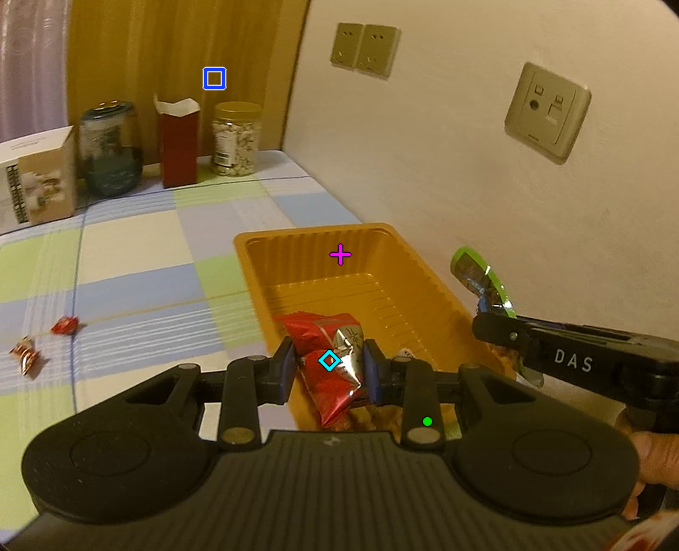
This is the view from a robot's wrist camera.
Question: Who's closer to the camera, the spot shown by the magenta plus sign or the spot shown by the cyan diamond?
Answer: Should be the spot shown by the cyan diamond.

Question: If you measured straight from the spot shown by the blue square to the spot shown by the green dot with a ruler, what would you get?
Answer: My estimate is 68.9cm.

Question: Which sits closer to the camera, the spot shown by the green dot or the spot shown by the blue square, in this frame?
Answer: Going with the spot shown by the green dot.

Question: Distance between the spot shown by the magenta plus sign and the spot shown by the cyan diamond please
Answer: Estimated: 27.7cm.

